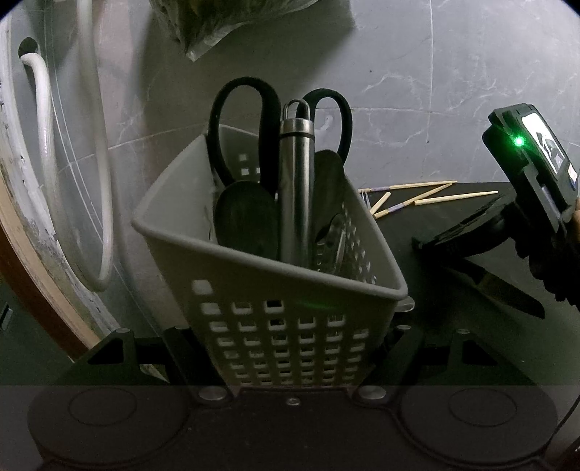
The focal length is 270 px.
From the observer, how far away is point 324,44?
0.30 m

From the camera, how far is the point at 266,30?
0.903 ft

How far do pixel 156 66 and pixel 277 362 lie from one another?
0.39 meters

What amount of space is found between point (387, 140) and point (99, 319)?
0.60 metres

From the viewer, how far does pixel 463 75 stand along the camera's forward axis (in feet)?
1.09

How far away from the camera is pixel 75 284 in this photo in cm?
33.8

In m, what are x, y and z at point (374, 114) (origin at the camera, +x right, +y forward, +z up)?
(0.126, 0.371, 0.205)

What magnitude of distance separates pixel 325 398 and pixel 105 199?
1.358 feet

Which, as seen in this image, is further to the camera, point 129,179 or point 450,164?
point 450,164

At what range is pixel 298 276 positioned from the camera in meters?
0.07

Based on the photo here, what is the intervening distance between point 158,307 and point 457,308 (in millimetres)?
570

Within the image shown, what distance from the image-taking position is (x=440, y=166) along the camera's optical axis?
440 mm

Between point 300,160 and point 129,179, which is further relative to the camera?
point 129,179

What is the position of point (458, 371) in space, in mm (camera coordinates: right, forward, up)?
(47, 61, -36)

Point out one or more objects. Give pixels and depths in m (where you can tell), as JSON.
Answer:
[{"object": "grey slotted caddy", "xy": [275, 265]}, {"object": "dark-bladed knife", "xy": [508, 290]}, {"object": "black mat", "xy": [453, 275], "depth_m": 0.270}]

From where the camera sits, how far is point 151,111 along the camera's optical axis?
31.3 centimetres

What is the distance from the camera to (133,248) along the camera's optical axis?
44.3cm

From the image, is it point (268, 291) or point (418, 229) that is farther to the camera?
point (418, 229)
